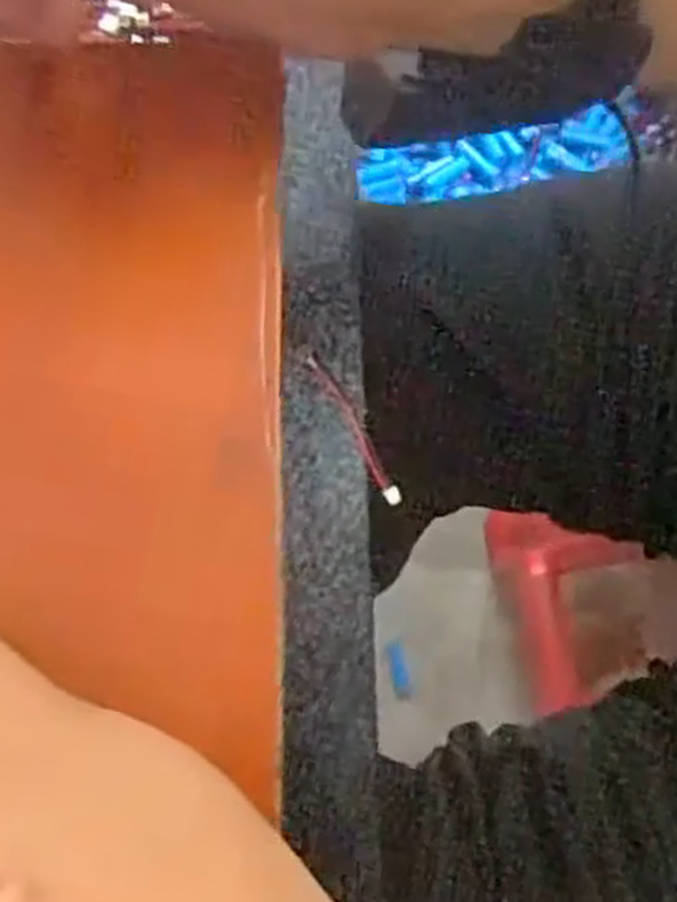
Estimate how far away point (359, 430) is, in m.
0.32
